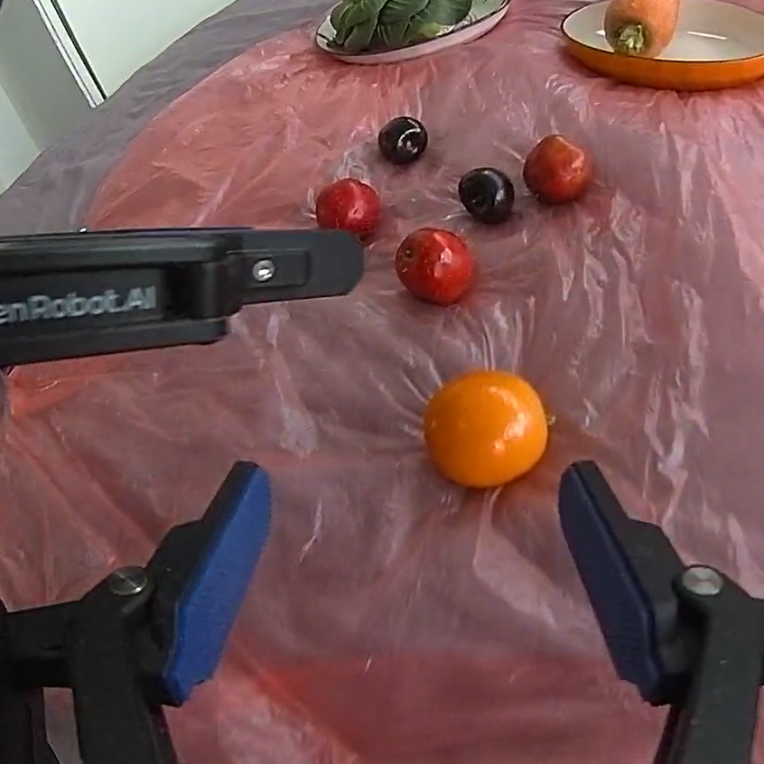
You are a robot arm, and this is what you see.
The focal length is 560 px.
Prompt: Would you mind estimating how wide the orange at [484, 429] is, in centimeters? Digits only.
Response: 4.1

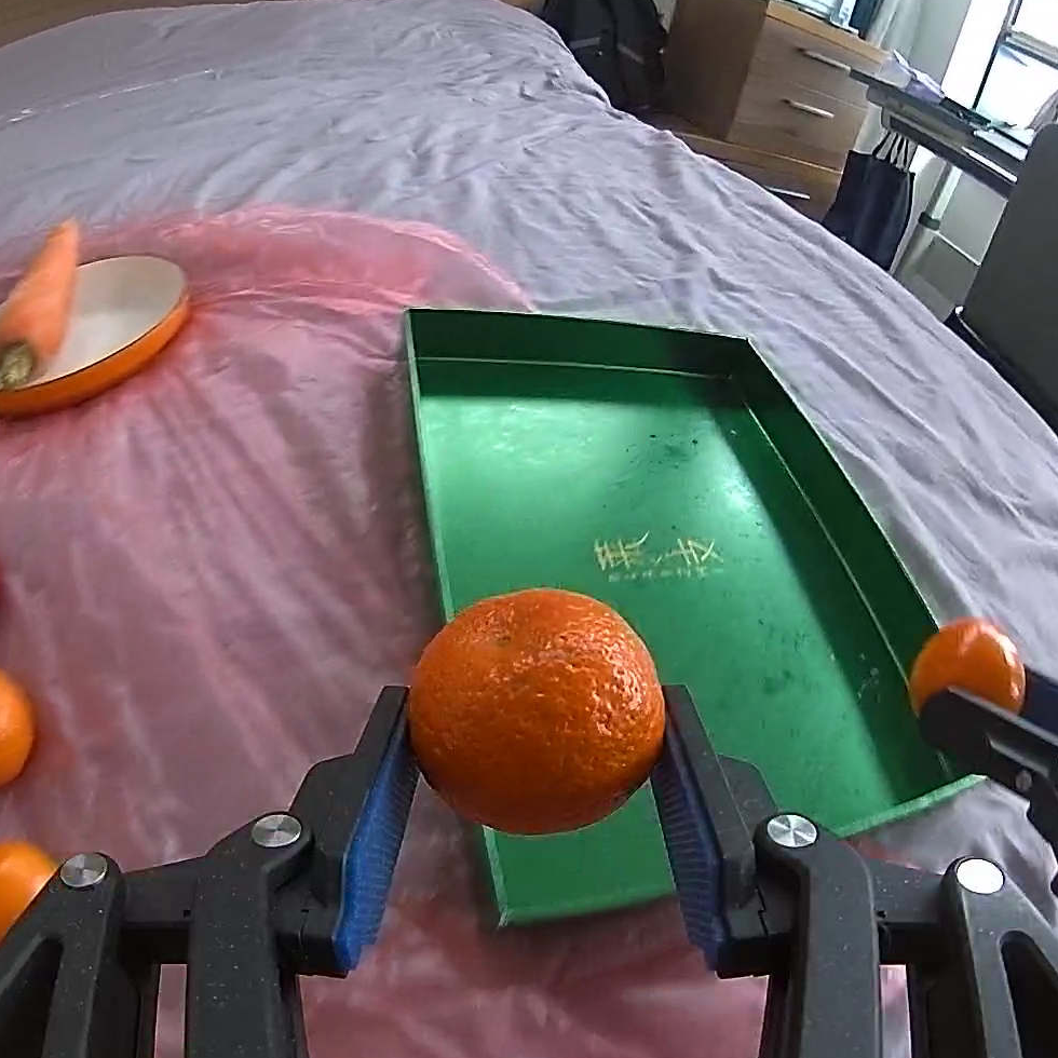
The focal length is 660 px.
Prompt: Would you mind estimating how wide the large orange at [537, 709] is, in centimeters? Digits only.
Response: 4.1

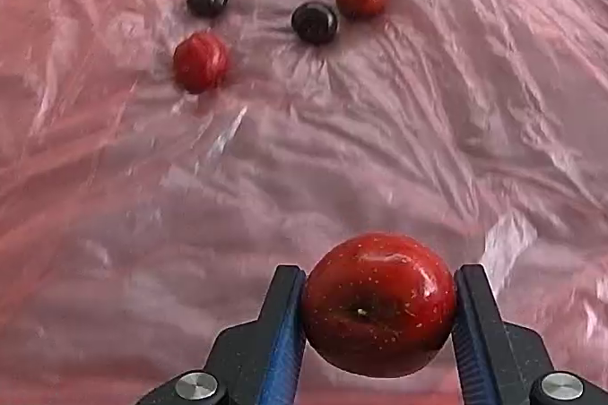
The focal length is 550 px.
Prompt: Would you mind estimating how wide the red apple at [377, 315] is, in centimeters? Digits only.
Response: 3.0

